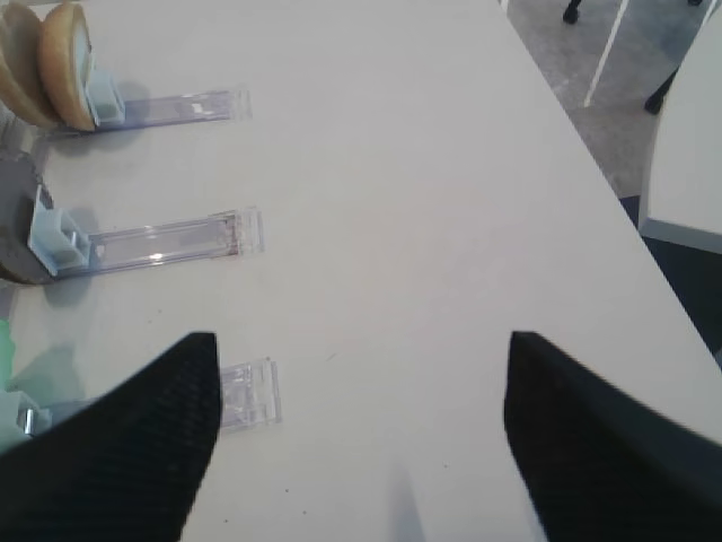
Going by depth from the camera, is point (x=311, y=515) the nearer one relative to the racks located at (x=170, y=239)? Write 1 for yes and 0 for no.
1
Need to know if point (x=393, y=71) is further from the camera than point (x=211, y=438). Write 1 for yes and 0 for no.
1
Pick the nearer of point (x=103, y=422) and point (x=688, y=140).
Point (x=103, y=422).
What distance separates point (x=8, y=190) from the camera?
Approx. 0.333 meters.
How far from the camera would you say point (x=404, y=428) is?
Approx. 0.321 meters.
